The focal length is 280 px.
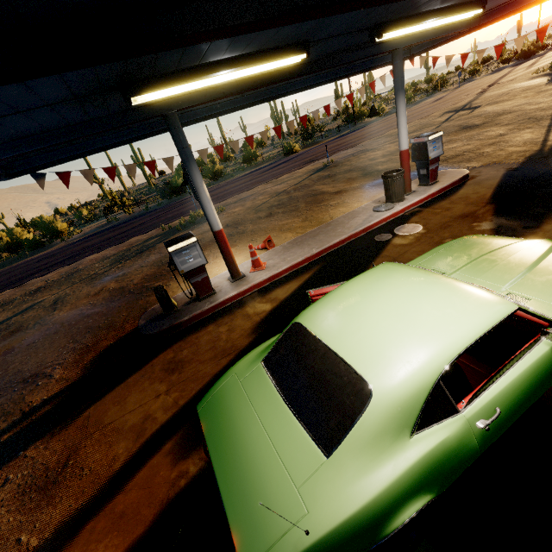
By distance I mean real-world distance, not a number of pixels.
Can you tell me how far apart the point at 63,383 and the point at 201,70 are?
21.2 ft

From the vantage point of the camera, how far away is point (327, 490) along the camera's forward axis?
186cm

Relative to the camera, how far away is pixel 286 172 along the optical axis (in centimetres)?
1886

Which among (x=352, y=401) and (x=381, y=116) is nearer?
(x=352, y=401)

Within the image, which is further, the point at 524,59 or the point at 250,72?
the point at 524,59

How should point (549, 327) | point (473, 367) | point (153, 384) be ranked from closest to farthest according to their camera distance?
point (549, 327) → point (473, 367) → point (153, 384)

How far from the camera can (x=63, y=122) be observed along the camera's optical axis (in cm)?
453

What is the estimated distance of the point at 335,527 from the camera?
1710mm

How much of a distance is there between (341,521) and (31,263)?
23.9 meters

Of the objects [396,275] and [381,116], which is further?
[381,116]

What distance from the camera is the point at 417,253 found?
6.13 metres

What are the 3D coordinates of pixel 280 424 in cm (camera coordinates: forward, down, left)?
(237, 128, -4)

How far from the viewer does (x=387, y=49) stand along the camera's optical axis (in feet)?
23.2

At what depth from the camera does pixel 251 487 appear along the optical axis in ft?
6.90

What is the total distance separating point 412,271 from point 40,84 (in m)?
4.39

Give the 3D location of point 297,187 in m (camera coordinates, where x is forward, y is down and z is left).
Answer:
(14.47, -4.63, -1.11)

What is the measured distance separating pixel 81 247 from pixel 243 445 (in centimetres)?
1983

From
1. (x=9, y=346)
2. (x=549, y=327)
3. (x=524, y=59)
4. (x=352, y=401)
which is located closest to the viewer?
(x=352, y=401)

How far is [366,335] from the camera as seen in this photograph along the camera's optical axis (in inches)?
95.7

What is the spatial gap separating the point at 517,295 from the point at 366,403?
2.25 m

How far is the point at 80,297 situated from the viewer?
9.97 meters

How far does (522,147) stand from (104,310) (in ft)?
50.8

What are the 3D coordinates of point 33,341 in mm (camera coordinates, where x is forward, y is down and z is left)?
(7996, 1887, 7034)
